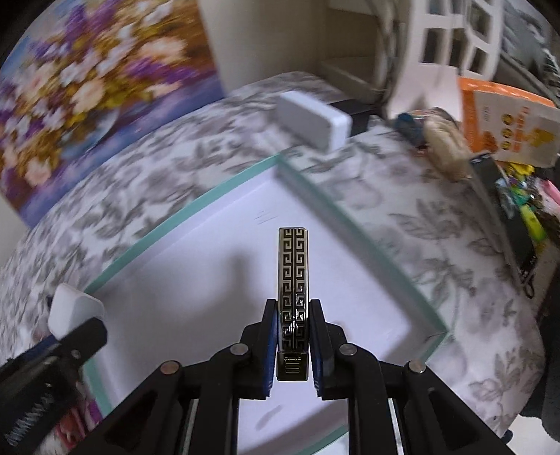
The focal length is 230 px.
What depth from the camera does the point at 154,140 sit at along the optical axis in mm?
346

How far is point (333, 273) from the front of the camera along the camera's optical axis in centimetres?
19.0

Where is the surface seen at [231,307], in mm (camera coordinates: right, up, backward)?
(-42, -68, -183)

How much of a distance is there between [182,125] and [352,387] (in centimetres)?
42.8

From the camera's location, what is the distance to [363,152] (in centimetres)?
26.9

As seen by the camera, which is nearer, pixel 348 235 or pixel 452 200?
pixel 348 235

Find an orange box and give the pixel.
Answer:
[507, 122]

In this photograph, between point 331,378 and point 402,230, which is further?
point 402,230

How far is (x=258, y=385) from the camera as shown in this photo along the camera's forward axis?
0.060 m

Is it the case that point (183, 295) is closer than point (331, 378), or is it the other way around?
point (331, 378)

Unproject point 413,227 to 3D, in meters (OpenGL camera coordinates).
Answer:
(0.137, 0.003, -0.206)

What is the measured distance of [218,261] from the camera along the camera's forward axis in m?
0.207

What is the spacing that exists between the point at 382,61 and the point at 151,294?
1.624 ft

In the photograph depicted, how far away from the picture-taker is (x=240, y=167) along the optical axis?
0.274m

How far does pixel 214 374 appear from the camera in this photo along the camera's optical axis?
0.059m

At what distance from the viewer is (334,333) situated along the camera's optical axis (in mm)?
85

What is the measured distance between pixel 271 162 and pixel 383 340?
7.92 inches

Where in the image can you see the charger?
(72, 311)

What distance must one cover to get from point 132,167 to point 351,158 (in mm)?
339
